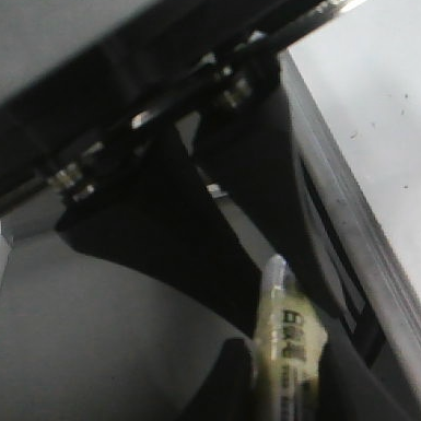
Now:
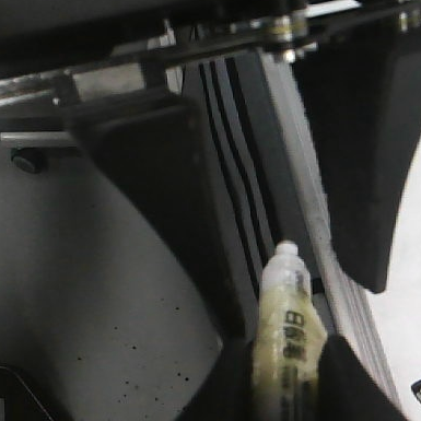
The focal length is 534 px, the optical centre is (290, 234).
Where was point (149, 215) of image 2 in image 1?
moved
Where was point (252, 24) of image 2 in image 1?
moved
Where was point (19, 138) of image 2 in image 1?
hidden
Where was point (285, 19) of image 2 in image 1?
moved
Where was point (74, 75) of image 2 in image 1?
moved
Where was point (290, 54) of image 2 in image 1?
moved
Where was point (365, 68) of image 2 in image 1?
moved
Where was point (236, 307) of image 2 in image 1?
moved
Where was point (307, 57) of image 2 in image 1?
moved
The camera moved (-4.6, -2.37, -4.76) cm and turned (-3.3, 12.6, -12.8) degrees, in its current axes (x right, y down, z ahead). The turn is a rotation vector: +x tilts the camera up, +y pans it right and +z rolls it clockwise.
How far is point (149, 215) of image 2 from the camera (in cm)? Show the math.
In image 1: it moved, so can't triangulate
Estimated depth ≈ 12.5 cm
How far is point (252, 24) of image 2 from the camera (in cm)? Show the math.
In image 1: it moved, so can't triangulate
Estimated depth ≈ 11.5 cm
